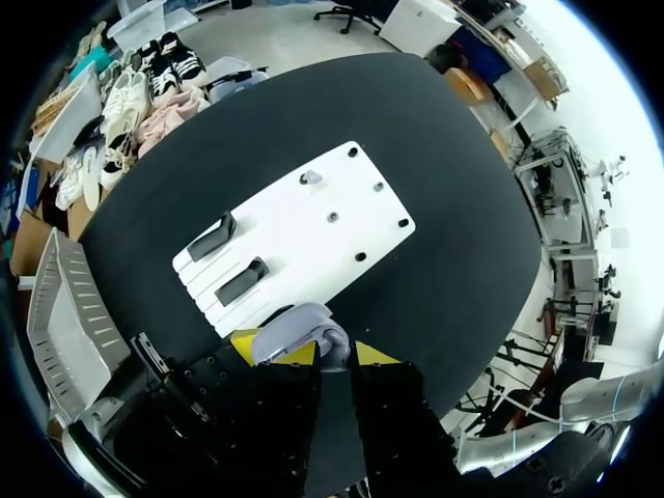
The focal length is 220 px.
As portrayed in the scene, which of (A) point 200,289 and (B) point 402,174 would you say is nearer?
(A) point 200,289

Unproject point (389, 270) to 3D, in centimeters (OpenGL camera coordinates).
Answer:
(7.3, -1.3, -29.6)

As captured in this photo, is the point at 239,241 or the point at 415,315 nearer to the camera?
the point at 239,241

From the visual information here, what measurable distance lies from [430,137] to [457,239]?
19.2 cm

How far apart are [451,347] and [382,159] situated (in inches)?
13.20

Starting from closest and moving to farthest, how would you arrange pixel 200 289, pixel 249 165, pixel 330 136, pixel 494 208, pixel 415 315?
pixel 200 289 < pixel 249 165 < pixel 330 136 < pixel 415 315 < pixel 494 208

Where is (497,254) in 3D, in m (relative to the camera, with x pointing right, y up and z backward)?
(0.333, 0.012, -0.365)

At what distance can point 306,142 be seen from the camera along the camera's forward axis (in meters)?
0.274

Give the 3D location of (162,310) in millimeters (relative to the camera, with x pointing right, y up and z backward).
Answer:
(-233, -67, -218)

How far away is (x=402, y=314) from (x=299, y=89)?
39.1 cm

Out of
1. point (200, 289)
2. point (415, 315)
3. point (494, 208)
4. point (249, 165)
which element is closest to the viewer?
point (200, 289)

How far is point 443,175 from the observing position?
330mm

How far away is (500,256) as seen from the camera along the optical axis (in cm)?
36.8

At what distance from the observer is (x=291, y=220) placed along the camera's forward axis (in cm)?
25.8

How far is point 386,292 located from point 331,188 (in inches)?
6.21

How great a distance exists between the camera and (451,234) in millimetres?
329

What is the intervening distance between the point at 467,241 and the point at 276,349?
1.198 ft

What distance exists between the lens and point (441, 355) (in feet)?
1.052

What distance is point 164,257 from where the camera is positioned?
8.77 inches

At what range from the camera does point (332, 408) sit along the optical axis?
271 millimetres

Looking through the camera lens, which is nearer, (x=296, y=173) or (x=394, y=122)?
(x=296, y=173)

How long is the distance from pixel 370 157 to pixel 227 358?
30.5cm

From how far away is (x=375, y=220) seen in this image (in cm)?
28.4
